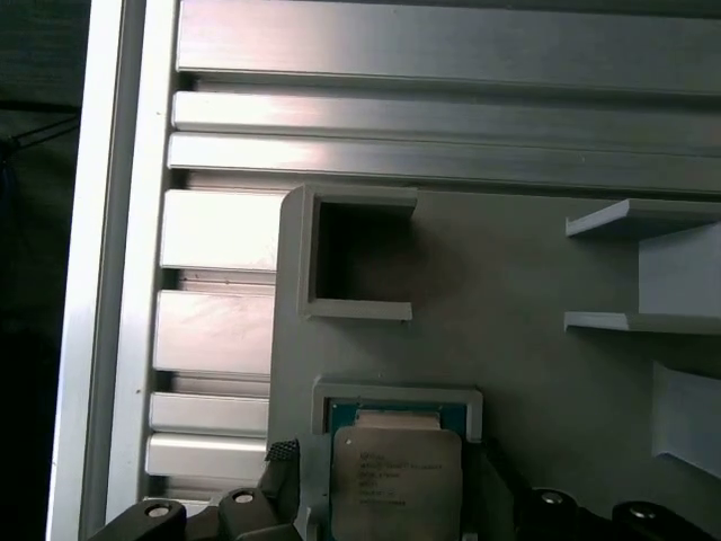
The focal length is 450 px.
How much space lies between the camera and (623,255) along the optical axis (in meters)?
0.165

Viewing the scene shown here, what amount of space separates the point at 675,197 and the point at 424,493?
147 mm

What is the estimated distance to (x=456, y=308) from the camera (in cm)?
16.5

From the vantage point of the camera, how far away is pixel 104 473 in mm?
172

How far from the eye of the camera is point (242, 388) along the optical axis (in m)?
0.173

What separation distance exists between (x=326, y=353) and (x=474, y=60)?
12.8cm

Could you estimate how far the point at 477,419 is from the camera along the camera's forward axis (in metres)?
0.153

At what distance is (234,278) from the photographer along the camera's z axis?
177 millimetres

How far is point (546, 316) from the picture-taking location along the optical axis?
165 mm

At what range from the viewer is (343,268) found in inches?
6.56

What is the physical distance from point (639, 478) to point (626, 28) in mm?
173

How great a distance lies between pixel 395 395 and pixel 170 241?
0.104 m

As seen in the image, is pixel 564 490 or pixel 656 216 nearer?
pixel 656 216

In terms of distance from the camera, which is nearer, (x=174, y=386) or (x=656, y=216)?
(x=656, y=216)

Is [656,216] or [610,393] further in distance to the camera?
[610,393]

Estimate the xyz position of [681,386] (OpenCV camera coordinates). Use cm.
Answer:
(11.0, 3.8, 15.1)

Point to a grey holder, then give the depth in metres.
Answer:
(394, 395), 0.153 metres

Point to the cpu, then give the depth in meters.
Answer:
(397,488), 0.143 meters

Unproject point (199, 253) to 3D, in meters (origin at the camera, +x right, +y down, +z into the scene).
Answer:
(-0.062, -0.009, 0.175)
